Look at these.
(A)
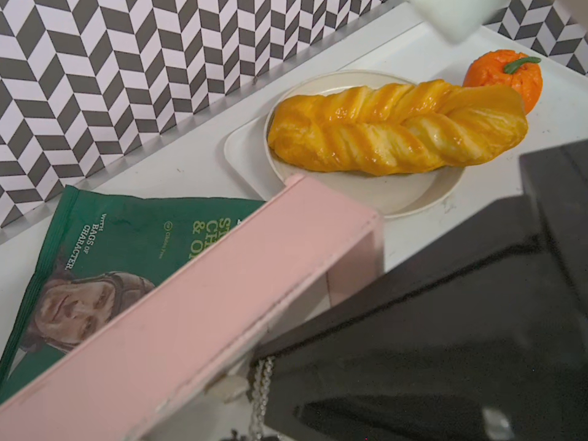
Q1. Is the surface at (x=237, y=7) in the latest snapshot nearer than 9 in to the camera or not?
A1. no

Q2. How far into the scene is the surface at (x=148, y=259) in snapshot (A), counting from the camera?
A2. 13.6 in

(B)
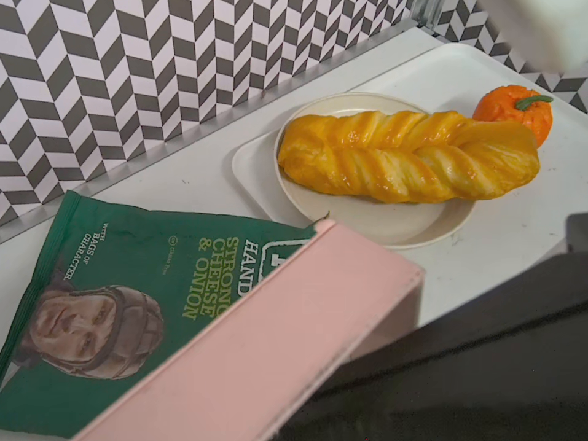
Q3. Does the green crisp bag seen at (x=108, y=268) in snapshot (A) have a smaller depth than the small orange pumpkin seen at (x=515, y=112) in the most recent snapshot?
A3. yes

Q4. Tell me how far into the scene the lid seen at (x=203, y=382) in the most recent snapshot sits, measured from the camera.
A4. 3.4 in

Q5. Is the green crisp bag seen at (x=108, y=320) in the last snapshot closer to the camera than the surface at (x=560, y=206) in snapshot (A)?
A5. no

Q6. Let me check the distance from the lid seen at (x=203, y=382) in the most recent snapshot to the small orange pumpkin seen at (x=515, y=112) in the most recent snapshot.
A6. 17.6 in

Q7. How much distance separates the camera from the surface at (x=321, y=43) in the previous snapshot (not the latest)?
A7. 22.0 in

